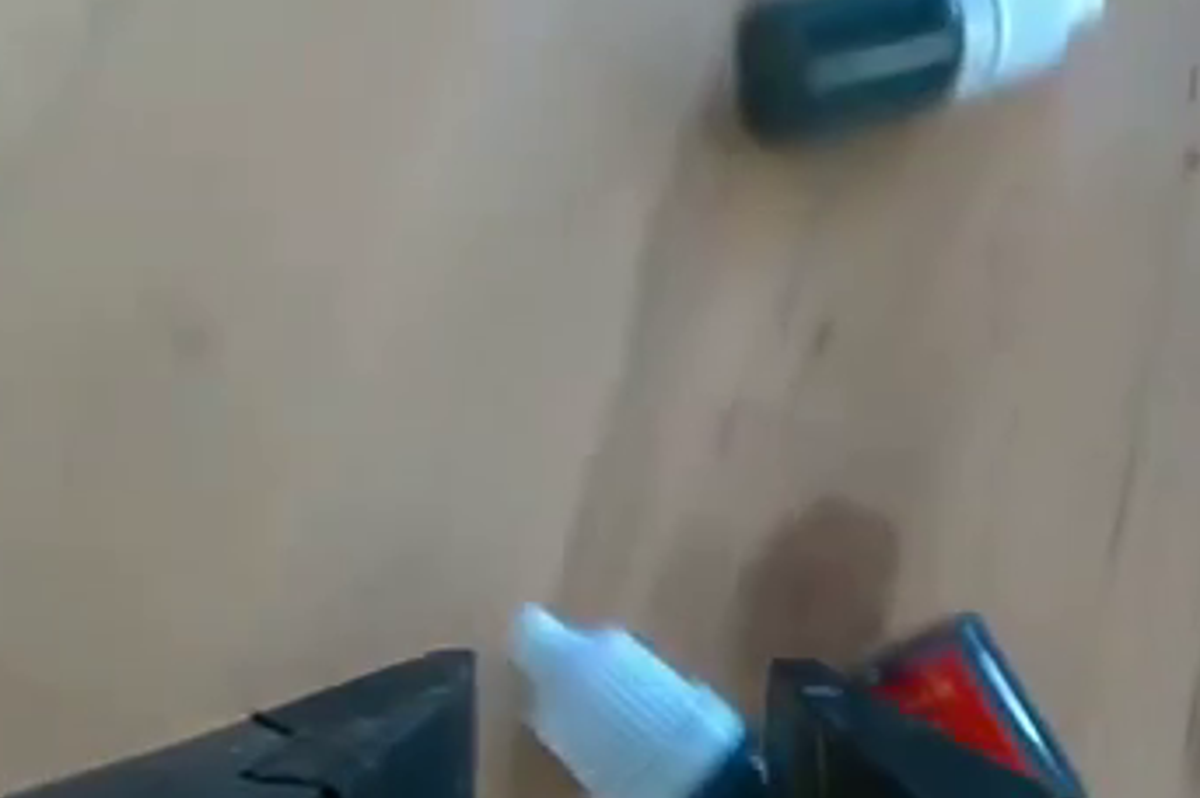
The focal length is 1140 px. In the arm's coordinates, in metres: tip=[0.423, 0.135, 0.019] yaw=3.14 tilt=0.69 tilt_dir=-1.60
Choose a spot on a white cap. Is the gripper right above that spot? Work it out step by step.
White cap: pixel (634, 743)
Going straight down, the gripper lands at: (634, 702)
Offset right in the image ≈ 0.000 m
Offset up in the image ≈ -0.004 m
Image right, in the arm's axes = (cos(yaw), sin(yaw)) = (cos(3.14), sin(3.14)) = (-1.000, 0.002)
Image up, in the arm's axes = (-sin(yaw), cos(yaw)) = (-0.002, -1.000)
Move = offset right × image right + offset up × image up = 0.000 × (-1.000, 0.002) + (-0.004) × (-0.002, -1.000) = (0.000, 0.004) m
Target = tip + move = (0.423, 0.135) + (0.000, 0.004) = (0.423, 0.139) m
Distance to move = √(0.000² + 0.004²) = 0.004 m
Lined up (within 0.02 m)? 0.004 < 0.02, so yes
